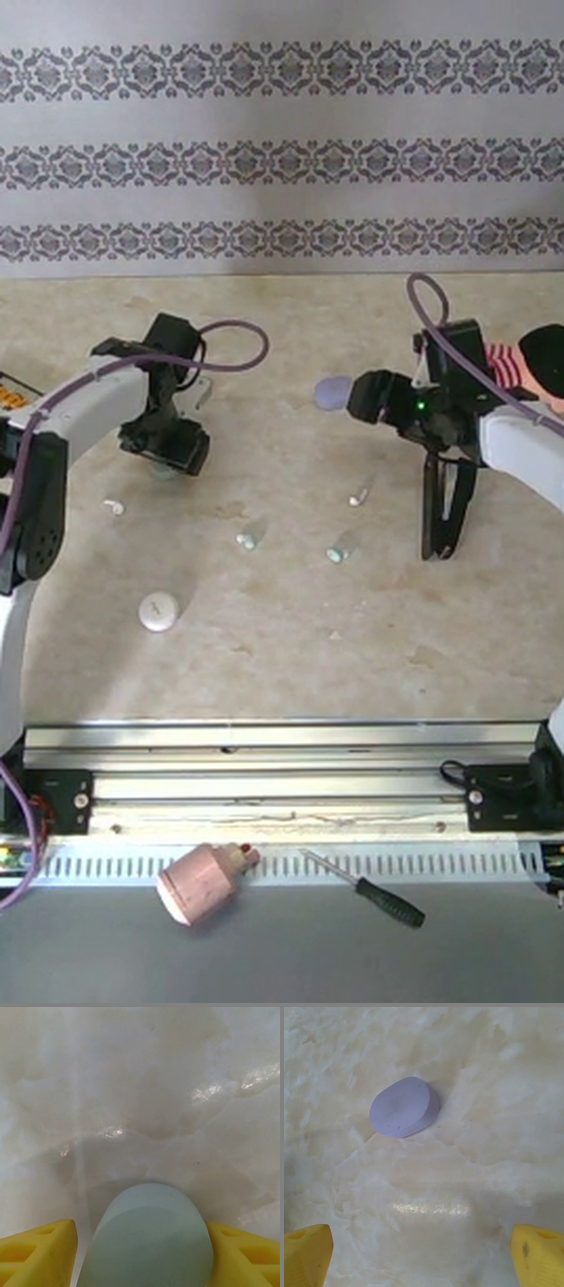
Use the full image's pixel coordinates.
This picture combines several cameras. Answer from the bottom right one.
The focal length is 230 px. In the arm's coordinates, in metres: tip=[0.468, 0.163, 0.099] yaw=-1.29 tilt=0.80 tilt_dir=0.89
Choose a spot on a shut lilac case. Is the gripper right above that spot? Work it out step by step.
Shut lilac case: pixel (404, 1106)
Spot straight below the gripper: (480, 1215)
Offset right in the picture: about -0.046 m
Offset up in the picture: about 0.082 m
Picture right, in the arm's axes = (cos(yaw), sin(yaw)) = (cos(-1.29), sin(-1.29)) = (0.277, -0.961)
Picture up, in the arm's axes = (-sin(yaw), cos(yaw)) = (0.961, 0.277)
Move = offset right * picture right + offset up * picture up = -0.046 * (0.277, -0.961) + 0.082 * (0.961, 0.277) = (0.066, 0.067) m
Target = tip + move = (0.468, 0.163) + (0.066, 0.067) = (0.534, 0.230) m
Length of the move = sqrt(0.066^2 + 0.067^2) = 0.094 m
Lined up (within 0.02 m)? 0.094 >= 0.02, so no
